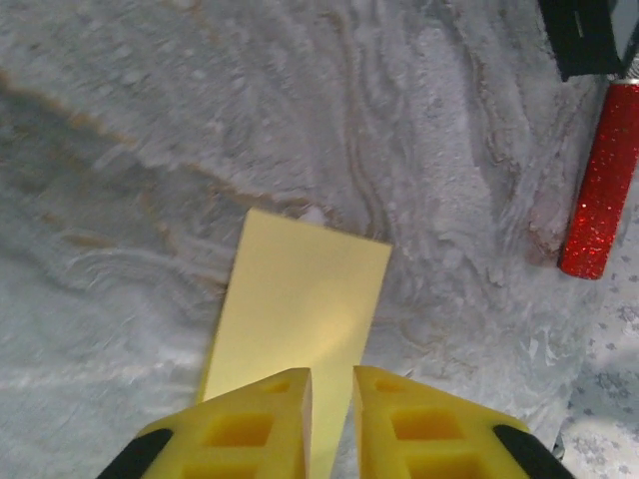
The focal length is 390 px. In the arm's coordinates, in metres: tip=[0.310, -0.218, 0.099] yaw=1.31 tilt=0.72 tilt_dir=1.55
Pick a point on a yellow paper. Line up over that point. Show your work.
Yellow paper: pixel (303, 293)
Where the gripper would land: (190, 281)
Offset right in the image ≈ 0.054 m
Offset up in the image ≈ -0.022 m
Image right, in the arm's axes = (cos(yaw), sin(yaw)) = (cos(1.31), sin(1.31)) = (0.258, 0.966)
Image up, in the arm's axes = (-sin(yaw), cos(yaw)) = (-0.966, 0.258)
Move = offset right × image right + offset up × image up = 0.054 × (0.258, 0.966) + (-0.022) × (-0.966, 0.258) = (0.035, 0.046) m
New position = tip + move = (0.310, -0.218) + (0.035, 0.046) = (0.345, -0.172) m
Length of the move = √(0.035² + 0.046²) = 0.058 m
Lined up already (within 0.02 m)? 0.058 ≥ 0.02, so no
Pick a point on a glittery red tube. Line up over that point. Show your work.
Glittery red tube: pixel (615, 147)
Where the gripper would land: (190, 281)
Offset right in the image ≈ 0.395 m
Offset up in the image ≈ 0.037 m
Image right, in the arm's axes = (cos(yaw), sin(yaw)) = (cos(1.31), sin(1.31)) = (0.258, 0.966)
Image up, in the arm's axes = (-sin(yaw), cos(yaw)) = (-0.966, 0.258)
Move = offset right × image right + offset up × image up = 0.395 × (0.258, 0.966) + 0.037 × (-0.966, 0.258) = (0.066, 0.391) m
New position = tip + move = (0.310, -0.218) + (0.066, 0.391) = (0.376, 0.173) m
Length of the move = √(0.066² + 0.391²) = 0.397 m
Lined up already (within 0.02 m)? 0.397 ≥ 0.02, so no
